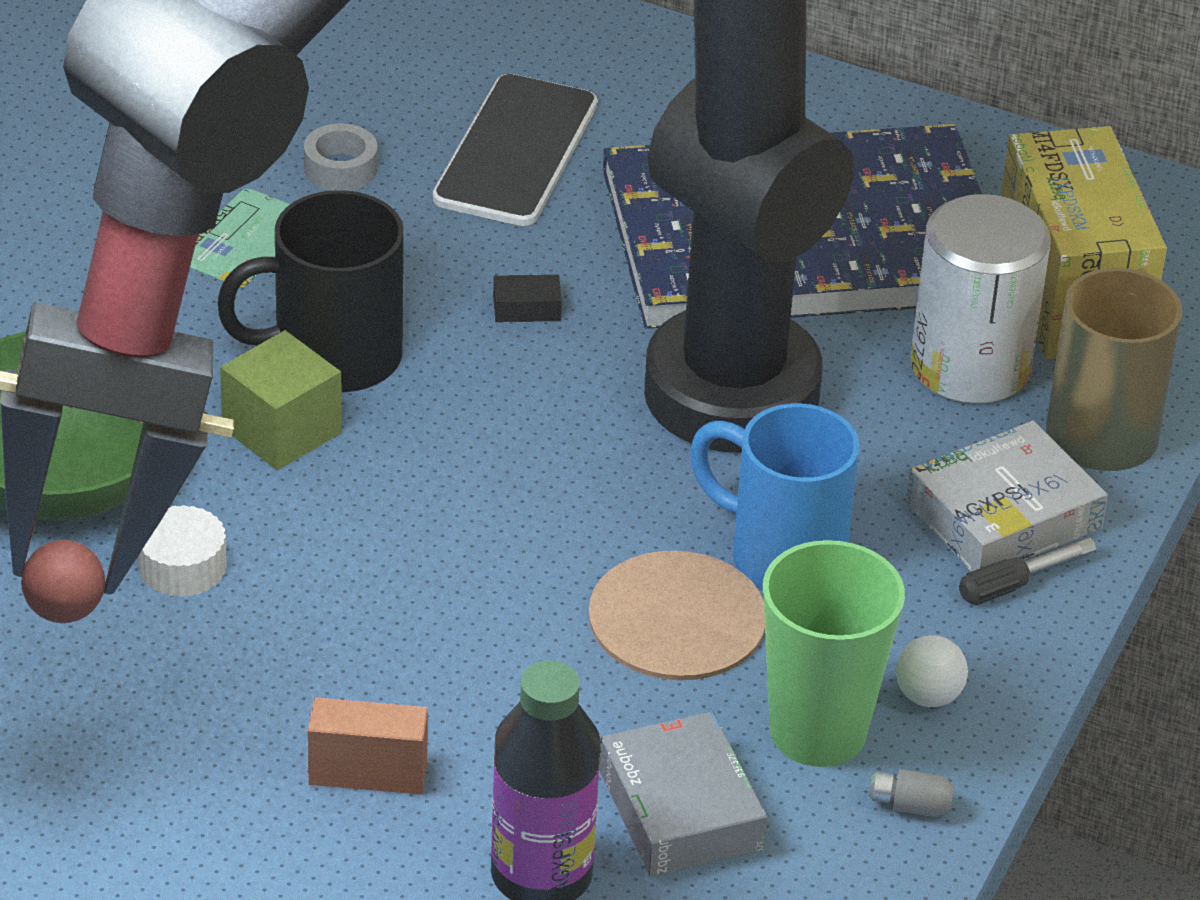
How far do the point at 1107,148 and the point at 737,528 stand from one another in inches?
15.04

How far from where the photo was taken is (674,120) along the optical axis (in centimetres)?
223.5

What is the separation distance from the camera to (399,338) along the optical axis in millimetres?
2366

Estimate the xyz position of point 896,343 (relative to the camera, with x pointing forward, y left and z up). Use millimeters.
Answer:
(2414, -183, 66)

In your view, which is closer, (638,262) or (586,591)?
(586,591)

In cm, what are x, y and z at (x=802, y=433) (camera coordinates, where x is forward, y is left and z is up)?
(224.3, -11.6, 0.9)

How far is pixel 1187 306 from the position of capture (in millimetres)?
2451

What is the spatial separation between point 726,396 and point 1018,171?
0.257m

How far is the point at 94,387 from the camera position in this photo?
1.935m

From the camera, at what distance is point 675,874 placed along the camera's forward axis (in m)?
2.082

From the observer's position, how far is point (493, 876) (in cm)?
207.0

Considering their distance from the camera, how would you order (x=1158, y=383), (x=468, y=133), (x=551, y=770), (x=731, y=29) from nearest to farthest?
1. (x=551, y=770)
2. (x=731, y=29)
3. (x=1158, y=383)
4. (x=468, y=133)

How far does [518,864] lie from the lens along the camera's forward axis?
2042 millimetres

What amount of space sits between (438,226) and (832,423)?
1.205 feet

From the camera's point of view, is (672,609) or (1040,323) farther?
(1040,323)

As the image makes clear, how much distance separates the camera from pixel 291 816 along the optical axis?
2102 millimetres

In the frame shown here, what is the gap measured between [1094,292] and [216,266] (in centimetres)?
54.6
